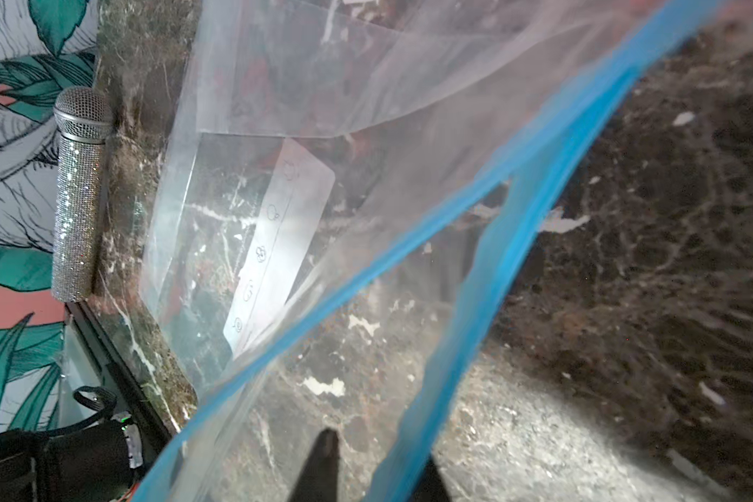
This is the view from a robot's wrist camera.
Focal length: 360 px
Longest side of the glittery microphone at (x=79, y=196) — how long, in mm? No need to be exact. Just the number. 233
